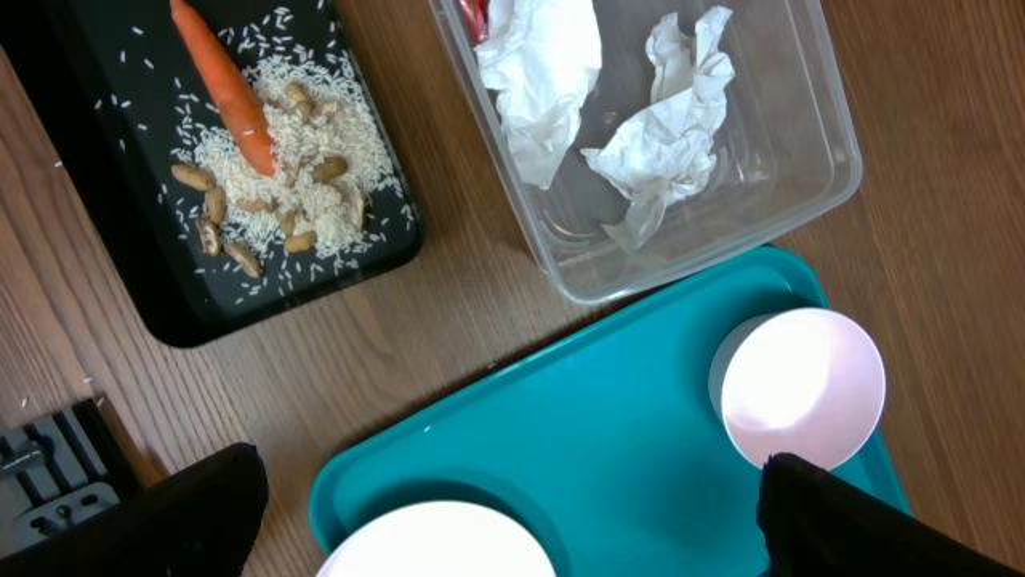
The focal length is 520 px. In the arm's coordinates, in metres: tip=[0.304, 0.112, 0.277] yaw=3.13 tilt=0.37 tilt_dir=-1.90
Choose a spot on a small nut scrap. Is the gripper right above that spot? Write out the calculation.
Small nut scrap: at (236, 250)
Where the gripper would land: (467, 294)
Offset right in the picture ≈ -0.155 m
Offset up in the picture ≈ 0.031 m
Picture right, in the arm's axes = (cos(yaw), sin(yaw)) = (cos(3.13), sin(3.13)) = (-1.000, 0.012)
Picture up, in the arm's axes = (-sin(yaw), cos(yaw)) = (-0.012, -1.000)
Move = offset right · picture right + offset up · picture up = -0.155 · (-1.000, 0.012) + 0.031 · (-0.012, -1.000) = (0.155, -0.033) m
Target = tip + move = (0.304, 0.112) + (0.155, -0.033) = (0.459, 0.079) m
Length of the move = √(0.155² + (-0.033)²) = 0.158 m
Lined up (within 0.02 m)? 0.158 ≥ 0.02, so no
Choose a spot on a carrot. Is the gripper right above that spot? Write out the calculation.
Carrot: at (241, 106)
Where the gripper would land: (467, 294)
Offset right in the picture ≈ -0.140 m
Offset up in the picture ≈ 0.121 m
Picture right, in the arm's axes = (cos(yaw), sin(yaw)) = (cos(3.13), sin(3.13)) = (-1.000, 0.012)
Picture up, in the arm's axes = (-sin(yaw), cos(yaw)) = (-0.012, -1.000)
Move = offset right · picture right + offset up · picture up = -0.140 · (-1.000, 0.012) + 0.121 · (-0.012, -1.000) = (0.139, -0.123) m
Target = tip + move = (0.304, 0.112) + (0.139, -0.123) = (0.443, -0.011) m
Length of the move = √(0.139² + (-0.123)²) = 0.186 m
Lined up (within 0.02 m)? 0.186 ≥ 0.02, so no
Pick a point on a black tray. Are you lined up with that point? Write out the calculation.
Black tray: at (66, 37)
Where the gripper would land: (467, 294)
Offset right in the picture ≈ -0.255 m
Offset up in the picture ≈ 0.165 m
Picture right, in the arm's axes = (cos(yaw), sin(yaw)) = (cos(3.13), sin(3.13)) = (-1.000, 0.012)
Picture up, in the arm's axes = (-sin(yaw), cos(yaw)) = (-0.012, -1.000)
Move = offset right · picture right + offset up · picture up = -0.255 · (-1.000, 0.012) + 0.165 · (-0.012, -1.000) = (0.253, -0.168) m
Target = tip + move = (0.304, 0.112) + (0.253, -0.168) = (0.557, -0.056) m
Length of the move = √(0.253² + (-0.168)²) = 0.304 m
Lined up (within 0.02 m)? 0.304 ≥ 0.02, so no
